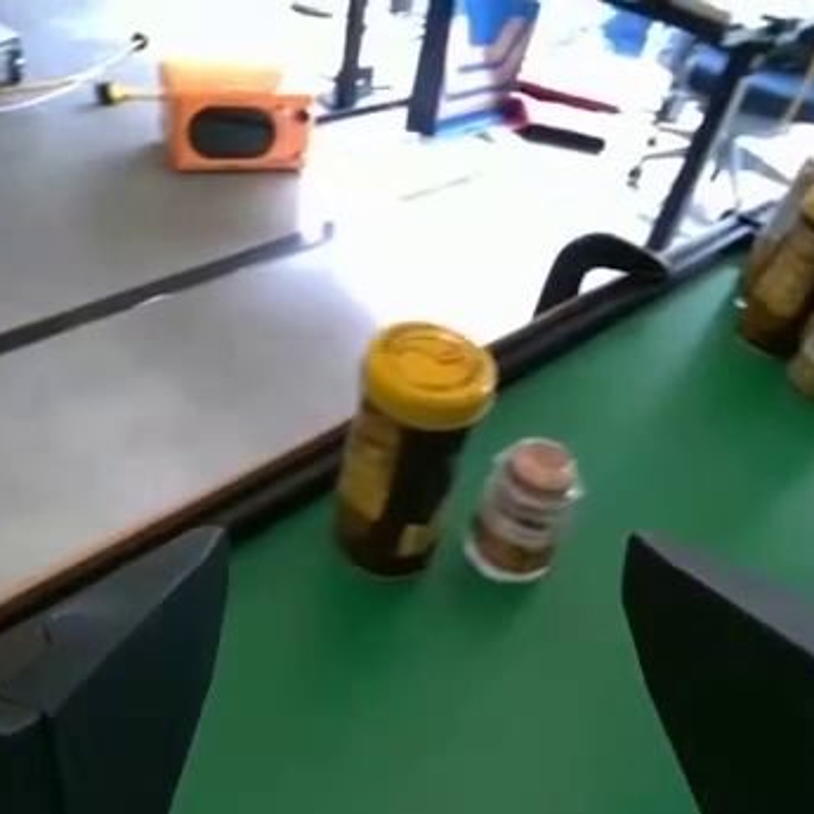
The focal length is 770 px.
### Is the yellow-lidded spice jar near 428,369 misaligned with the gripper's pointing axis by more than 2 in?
no

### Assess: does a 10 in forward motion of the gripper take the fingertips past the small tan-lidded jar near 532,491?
yes

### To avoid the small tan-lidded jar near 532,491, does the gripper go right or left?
left

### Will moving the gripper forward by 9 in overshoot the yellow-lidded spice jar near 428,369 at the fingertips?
yes

